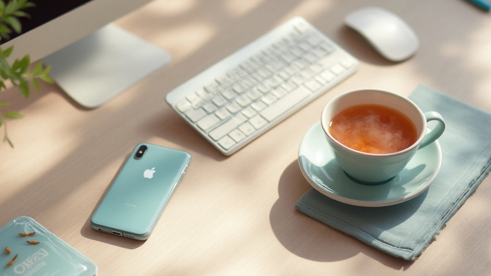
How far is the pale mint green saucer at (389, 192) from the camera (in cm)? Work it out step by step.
Opposite edges: (298, 151), (439, 172)
Actual span across the line of sight: about 19.2 cm
Span in the image = sqrt((439 - 298)^2 + (172 - 151)^2) = 143 px
Focal length: about 530 px
Distance = focal length * actual span / span in the image = 530 * 19.2 / 143 = 71.2 cm
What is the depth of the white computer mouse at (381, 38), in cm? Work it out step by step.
Opposite edges: (357, 9), (412, 56)
Actual span across the line of sight: about 12.9 cm
Span in the image = sqrt((412 - 357)^2 + (56 - 9)^2) = 72 px
Distance = focal length * actual span / span in the image = 530 * 12.9 / 72 = 95.0 cm
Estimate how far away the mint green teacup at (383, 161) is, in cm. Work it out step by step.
Opposite edges: (320, 125), (445, 125)
Actual span across the line of sight: about 16.1 cm
Span in the image = 445 - 320 = 125 px
Distance = focal length * actual span / span in the image = 530 * 16.1 / 125 = 68.3 cm
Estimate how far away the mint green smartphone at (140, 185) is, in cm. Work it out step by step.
Opposite edges: (165, 146), (116, 235)
Actual span across the line of sight: about 14.1 cm
Span in the image = sqrt((165 - 116)^2 + (235 - 146)^2) = 102 px
Distance = focal length * actual span / span in the image = 530 * 14.1 / 102 = 73.3 cm
